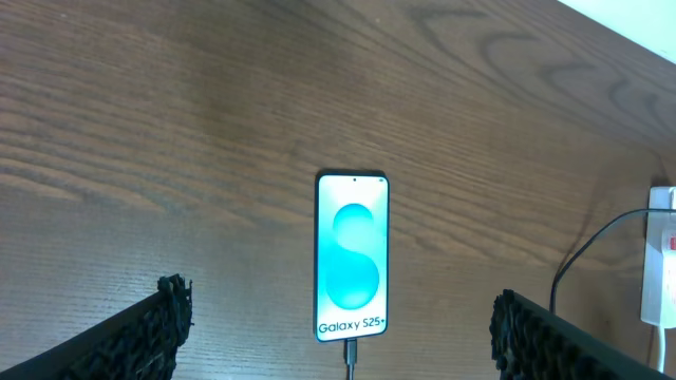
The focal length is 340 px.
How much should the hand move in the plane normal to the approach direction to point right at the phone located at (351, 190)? right by 10 mm; down by 74 mm
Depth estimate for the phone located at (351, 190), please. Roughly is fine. 332 mm
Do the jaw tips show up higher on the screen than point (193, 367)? yes
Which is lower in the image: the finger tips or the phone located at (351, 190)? the finger tips
